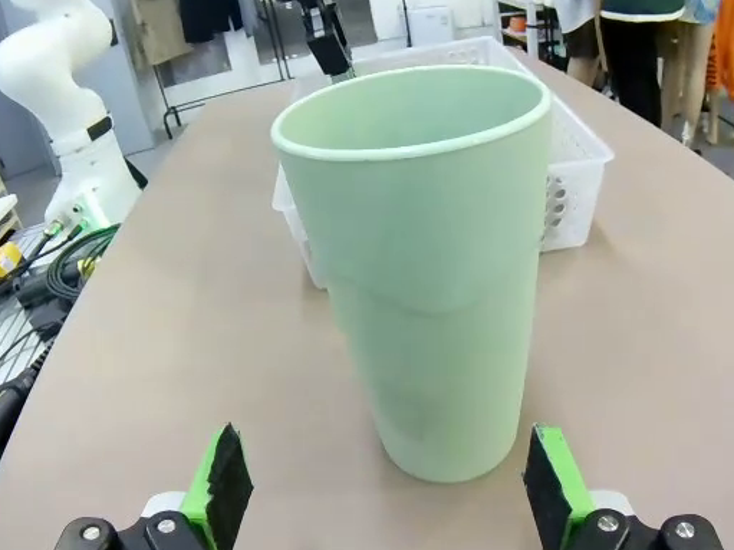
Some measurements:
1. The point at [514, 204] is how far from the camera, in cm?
13.4 cm
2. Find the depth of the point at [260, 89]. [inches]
35.0 in
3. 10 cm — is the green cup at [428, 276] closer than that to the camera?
no
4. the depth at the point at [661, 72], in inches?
75.2 in
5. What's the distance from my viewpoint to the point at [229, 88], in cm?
382.4 cm
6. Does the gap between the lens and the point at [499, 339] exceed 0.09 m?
yes
